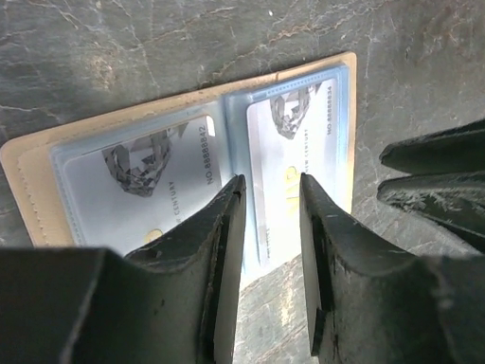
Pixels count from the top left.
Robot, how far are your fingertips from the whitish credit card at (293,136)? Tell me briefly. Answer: The distance from the fingertips to the whitish credit card at (293,136) is 0.036 m.
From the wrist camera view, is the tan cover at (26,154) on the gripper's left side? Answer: Yes.
